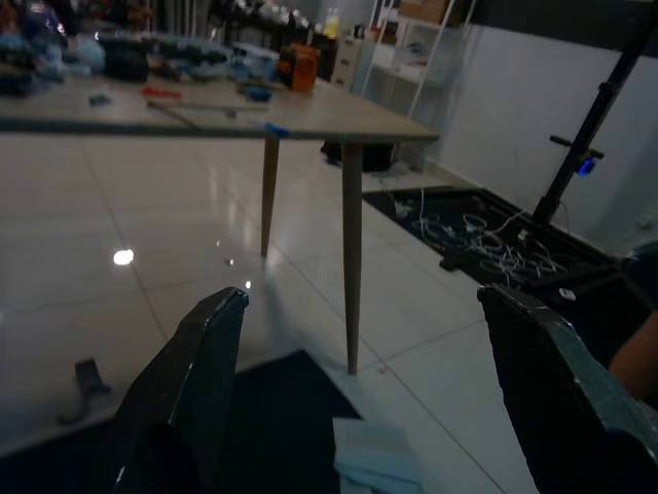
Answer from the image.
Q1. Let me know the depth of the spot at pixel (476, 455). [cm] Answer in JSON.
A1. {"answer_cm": 99}

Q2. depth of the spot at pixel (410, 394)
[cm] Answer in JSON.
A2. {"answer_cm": 112}

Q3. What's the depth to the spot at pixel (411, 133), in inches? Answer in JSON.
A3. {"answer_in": 33}

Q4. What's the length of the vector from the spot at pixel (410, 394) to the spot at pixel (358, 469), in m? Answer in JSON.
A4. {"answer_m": 0.29}

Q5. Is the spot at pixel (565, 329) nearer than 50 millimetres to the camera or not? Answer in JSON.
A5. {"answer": false}

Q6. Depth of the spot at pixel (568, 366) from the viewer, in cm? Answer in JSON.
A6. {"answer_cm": 7}

